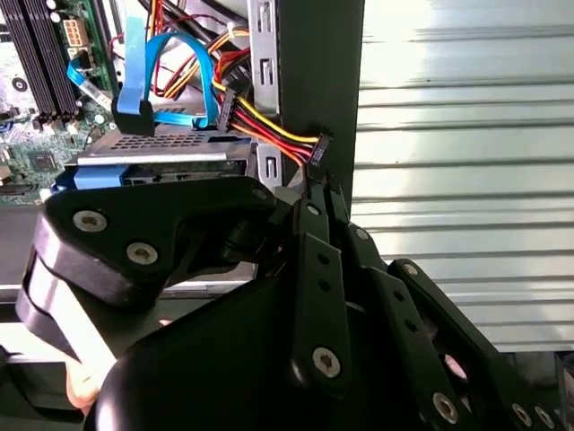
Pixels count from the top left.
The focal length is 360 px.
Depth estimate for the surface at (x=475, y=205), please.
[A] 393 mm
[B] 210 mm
A
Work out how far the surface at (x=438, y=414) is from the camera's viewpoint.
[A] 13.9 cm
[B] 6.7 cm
B
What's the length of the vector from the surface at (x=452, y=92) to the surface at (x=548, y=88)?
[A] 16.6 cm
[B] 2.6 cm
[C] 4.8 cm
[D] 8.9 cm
D
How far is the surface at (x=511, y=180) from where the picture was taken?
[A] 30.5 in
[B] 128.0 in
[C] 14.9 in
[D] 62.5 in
C
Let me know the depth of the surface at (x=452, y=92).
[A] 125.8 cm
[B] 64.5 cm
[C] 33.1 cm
C
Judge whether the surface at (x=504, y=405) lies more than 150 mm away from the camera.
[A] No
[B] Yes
A
